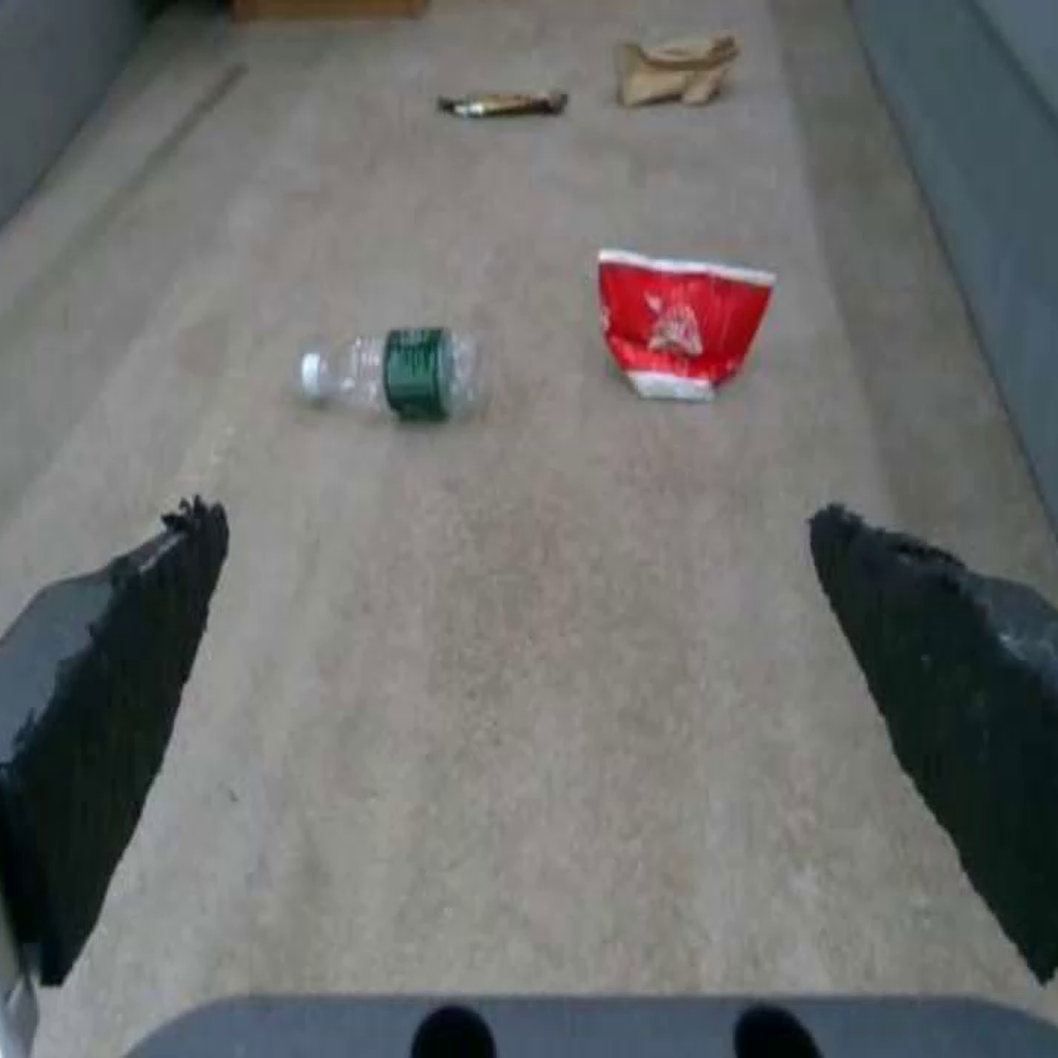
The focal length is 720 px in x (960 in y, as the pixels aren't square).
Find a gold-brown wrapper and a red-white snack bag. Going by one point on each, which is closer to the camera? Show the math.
Gold-brown wrapper: at (504, 103), depth ≈ 111.5 cm
Red-white snack bag: at (681, 323), depth ≈ 67.0 cm
Compare the depths: 67.0 < 111.5
Closer: red-white snack bag
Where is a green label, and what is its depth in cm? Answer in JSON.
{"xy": [398, 373], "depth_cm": 66.1}
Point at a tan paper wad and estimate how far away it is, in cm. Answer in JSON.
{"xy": [674, 68], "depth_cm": 108.8}
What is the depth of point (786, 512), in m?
0.597
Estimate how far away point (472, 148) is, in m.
1.057
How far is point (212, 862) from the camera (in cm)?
45.7
